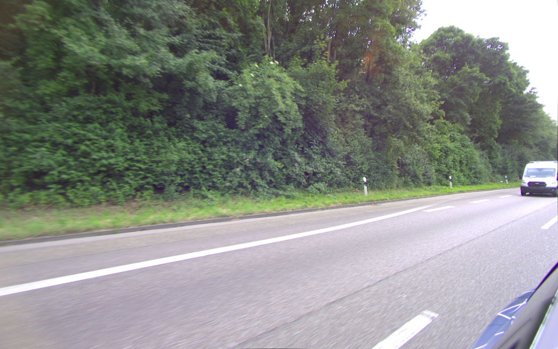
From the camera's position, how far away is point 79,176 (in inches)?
354

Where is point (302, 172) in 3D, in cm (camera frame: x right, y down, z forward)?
(160, 9, 1679)

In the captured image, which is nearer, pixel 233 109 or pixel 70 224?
pixel 70 224

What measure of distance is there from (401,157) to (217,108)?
16.4 metres

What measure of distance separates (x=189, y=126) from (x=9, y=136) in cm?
571

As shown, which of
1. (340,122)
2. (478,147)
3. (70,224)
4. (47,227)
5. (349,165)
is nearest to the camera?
(47,227)

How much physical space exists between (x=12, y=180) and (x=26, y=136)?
4.06 feet

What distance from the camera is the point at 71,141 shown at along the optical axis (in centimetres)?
869

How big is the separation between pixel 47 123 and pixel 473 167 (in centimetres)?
3677

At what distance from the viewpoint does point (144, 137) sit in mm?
10821

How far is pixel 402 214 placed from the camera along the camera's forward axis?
10.5 meters

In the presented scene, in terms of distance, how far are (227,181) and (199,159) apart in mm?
1418

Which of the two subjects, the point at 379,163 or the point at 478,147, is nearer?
the point at 379,163

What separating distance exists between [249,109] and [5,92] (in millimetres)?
8417

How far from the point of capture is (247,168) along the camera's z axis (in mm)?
13037

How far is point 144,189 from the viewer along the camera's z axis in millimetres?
10154

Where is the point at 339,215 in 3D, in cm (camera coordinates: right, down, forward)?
(223, 149, 997)

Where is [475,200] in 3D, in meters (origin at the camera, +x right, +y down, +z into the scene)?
(11.14, 1.55, 16.08)

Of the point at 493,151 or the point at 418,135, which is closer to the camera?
the point at 418,135

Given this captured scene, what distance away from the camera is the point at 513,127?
48.9 metres

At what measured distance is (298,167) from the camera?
14523 millimetres

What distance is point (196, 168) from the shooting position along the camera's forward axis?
37.0 feet

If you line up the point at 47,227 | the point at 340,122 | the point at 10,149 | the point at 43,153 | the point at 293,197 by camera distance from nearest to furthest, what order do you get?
1. the point at 47,227
2. the point at 10,149
3. the point at 43,153
4. the point at 293,197
5. the point at 340,122
